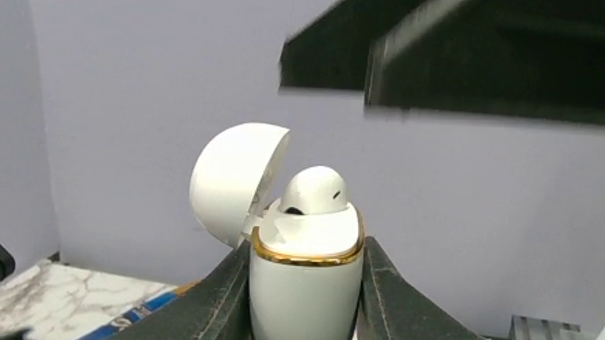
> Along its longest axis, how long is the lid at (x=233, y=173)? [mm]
29 mm.
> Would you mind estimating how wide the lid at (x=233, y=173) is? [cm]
1.8 cm.
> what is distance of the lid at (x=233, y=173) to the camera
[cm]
12.6 cm.
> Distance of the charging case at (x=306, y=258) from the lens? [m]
0.106 m.
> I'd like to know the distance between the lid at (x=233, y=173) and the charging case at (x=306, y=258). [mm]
32 mm.
